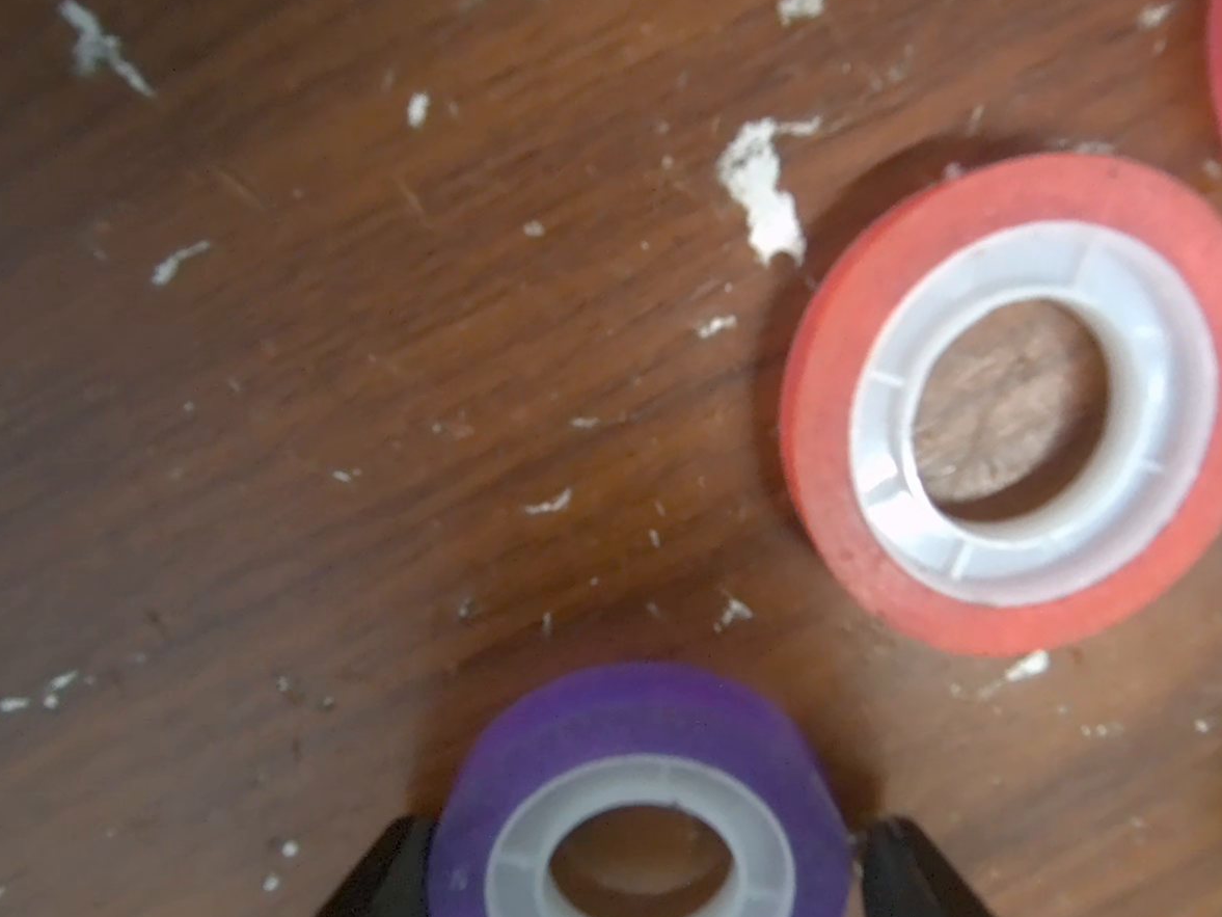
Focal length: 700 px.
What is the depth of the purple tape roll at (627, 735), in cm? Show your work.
True size: about 4.9 cm
Edge pixels: (435, 834), (846, 834)
Size in the image = 846 - 435 = 411 px
Distance from the camera = focal length * true size / size in the image = 700 * 4.9 / 411 = 8.3 cm
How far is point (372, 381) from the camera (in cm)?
7.8
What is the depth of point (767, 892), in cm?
8.4
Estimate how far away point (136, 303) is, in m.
0.07
